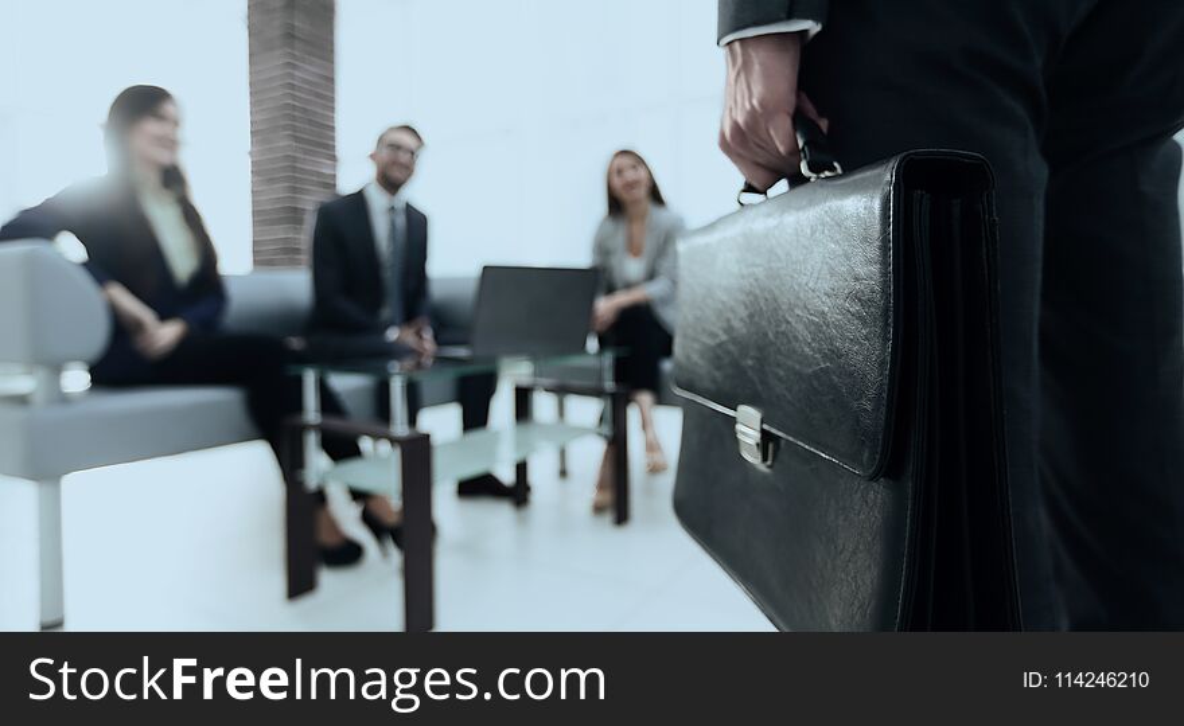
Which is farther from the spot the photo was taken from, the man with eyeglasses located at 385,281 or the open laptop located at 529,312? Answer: the man with eyeglasses
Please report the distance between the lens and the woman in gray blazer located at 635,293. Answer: approximately 2.386m
